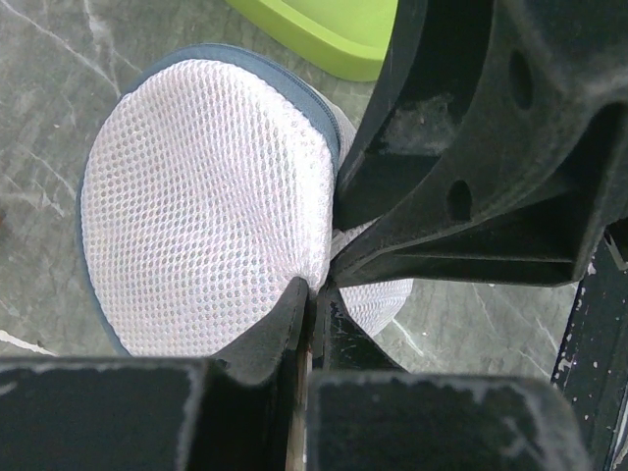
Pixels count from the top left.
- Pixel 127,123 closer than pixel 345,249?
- no
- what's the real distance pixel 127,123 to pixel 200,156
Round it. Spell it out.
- five centimetres
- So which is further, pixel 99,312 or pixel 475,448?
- pixel 99,312
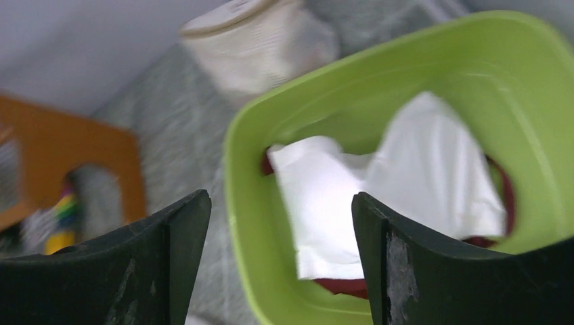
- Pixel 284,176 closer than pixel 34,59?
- yes
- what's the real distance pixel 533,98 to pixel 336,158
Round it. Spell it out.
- twenty-one centimetres
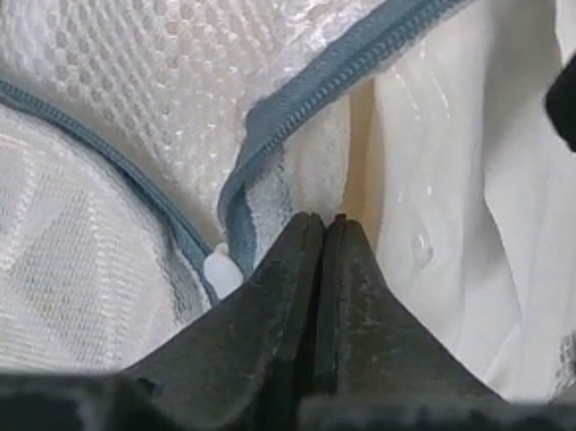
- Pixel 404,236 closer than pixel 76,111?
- yes
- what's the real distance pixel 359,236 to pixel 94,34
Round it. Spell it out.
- seven centimetres
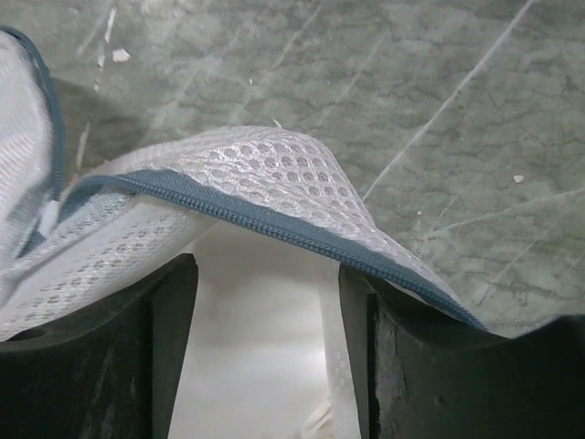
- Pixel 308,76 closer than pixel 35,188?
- no
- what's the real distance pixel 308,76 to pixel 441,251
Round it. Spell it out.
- eleven centimetres
